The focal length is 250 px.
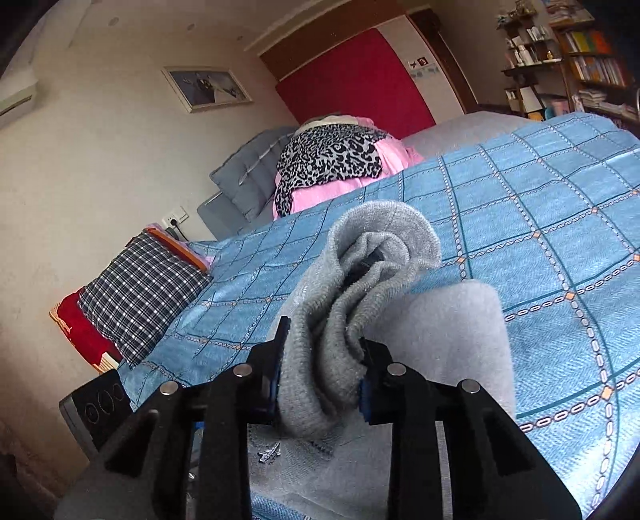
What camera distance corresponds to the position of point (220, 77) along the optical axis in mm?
2024

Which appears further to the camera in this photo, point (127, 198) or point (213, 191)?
point (213, 191)

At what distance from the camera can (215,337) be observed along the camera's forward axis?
20.23 inches

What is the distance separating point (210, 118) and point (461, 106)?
351.7cm

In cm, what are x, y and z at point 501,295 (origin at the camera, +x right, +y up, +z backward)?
(21.9, -4.0, -23.1)

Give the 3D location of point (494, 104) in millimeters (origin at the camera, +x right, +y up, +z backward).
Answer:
(3161, 2826, -2837)

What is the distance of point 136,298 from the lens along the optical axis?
25.97 inches

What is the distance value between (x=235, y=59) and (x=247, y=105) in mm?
1000

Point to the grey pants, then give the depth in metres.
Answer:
(431, 332), 0.201 metres

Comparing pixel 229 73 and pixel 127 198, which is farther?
pixel 229 73

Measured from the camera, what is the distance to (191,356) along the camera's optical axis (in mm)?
490

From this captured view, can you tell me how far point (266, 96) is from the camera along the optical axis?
2810mm

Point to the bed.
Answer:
(559,208)

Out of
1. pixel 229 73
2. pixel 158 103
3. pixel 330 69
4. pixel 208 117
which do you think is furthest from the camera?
pixel 330 69

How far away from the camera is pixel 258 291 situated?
0.604 m

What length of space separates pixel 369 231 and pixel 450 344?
133 millimetres

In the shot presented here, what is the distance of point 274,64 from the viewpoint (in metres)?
3.033

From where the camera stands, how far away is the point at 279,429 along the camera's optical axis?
76 millimetres

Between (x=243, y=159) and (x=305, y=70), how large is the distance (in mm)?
2538
